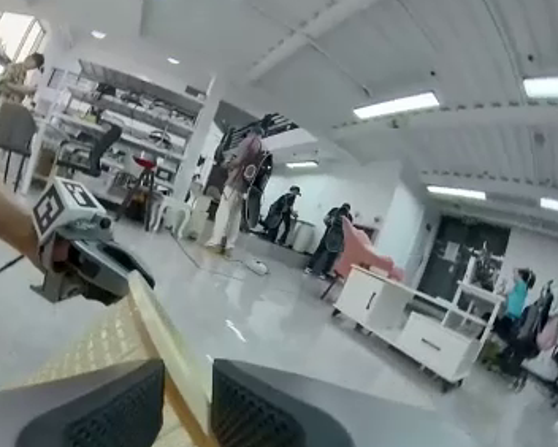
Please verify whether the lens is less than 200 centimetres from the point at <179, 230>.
No
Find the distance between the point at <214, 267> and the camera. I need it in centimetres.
201.5 centimetres
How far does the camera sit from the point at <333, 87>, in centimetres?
379.2 centimetres
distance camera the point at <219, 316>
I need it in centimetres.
104.0 centimetres
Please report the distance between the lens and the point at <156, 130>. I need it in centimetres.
299.8 centimetres
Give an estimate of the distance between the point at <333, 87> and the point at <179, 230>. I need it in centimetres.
325.7 centimetres
